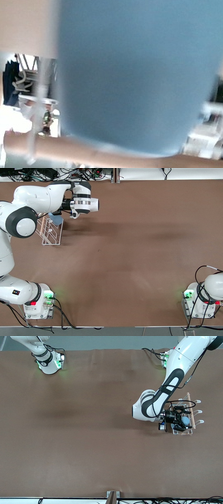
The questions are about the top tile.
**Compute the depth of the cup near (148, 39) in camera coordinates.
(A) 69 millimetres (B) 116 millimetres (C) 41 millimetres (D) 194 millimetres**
B

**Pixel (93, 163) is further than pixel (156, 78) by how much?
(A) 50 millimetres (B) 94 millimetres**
A

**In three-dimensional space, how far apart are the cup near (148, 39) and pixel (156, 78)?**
14 millimetres

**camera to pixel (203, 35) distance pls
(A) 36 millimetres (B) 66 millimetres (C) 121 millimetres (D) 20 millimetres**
C

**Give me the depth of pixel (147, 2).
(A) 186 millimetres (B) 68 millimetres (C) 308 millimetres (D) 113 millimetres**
D

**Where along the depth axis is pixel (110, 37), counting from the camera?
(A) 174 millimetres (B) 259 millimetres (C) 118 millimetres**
C

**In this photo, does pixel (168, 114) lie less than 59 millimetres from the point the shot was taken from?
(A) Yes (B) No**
B

